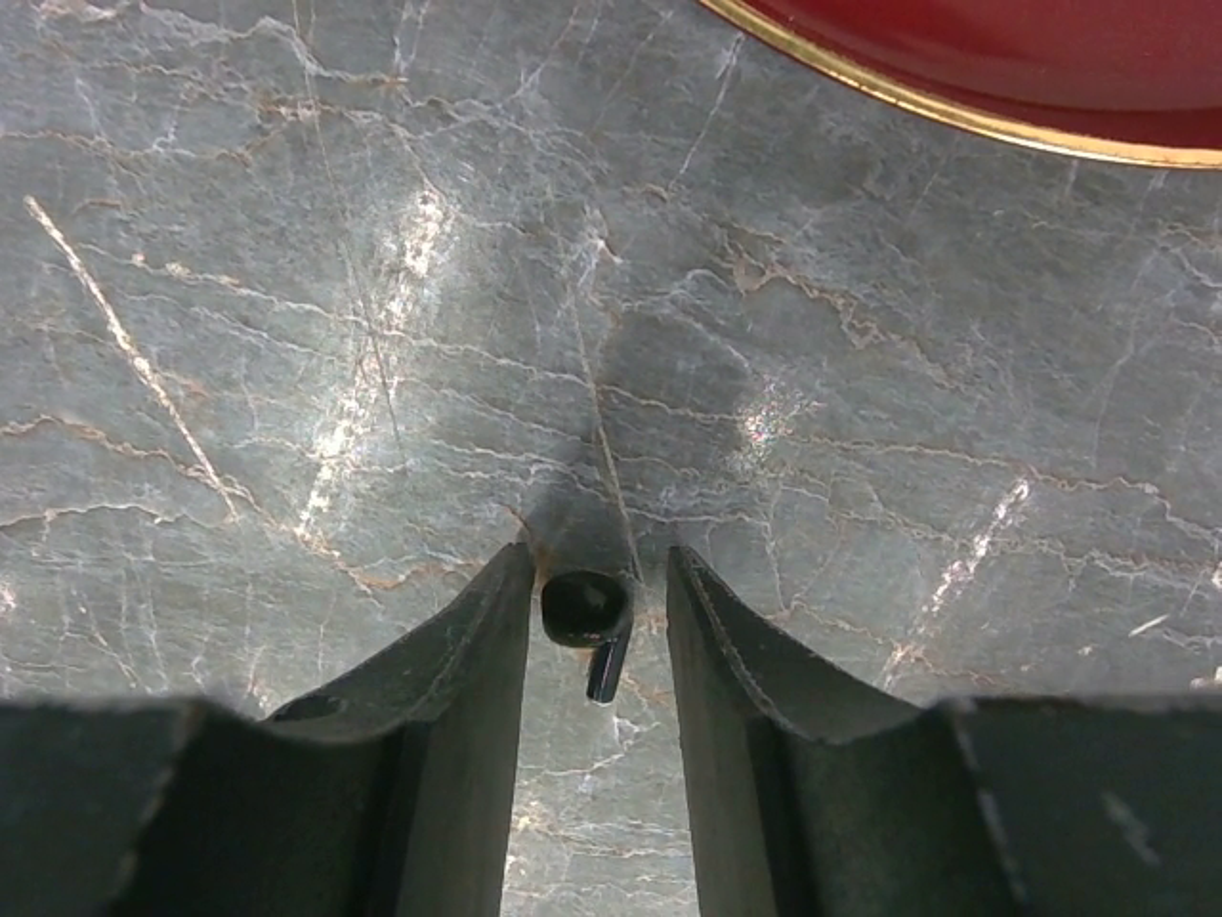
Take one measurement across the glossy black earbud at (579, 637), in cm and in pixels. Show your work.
Actual size ~ 1.6 cm
Edge pixels: (548, 637), (629, 637)
Apparent size = 629 - 548 = 81 px
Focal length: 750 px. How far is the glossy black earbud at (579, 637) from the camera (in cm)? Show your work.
Depth = focal length * actual size / apparent size = 750 * 1.6 / 81 = 14.8 cm
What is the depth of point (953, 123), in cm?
10.2
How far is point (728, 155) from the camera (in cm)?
12.9
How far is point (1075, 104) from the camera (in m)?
0.122
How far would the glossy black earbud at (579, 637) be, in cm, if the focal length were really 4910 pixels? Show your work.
Depth = focal length * actual size / apparent size = 4910 * 1.6 / 81 = 97.0 cm
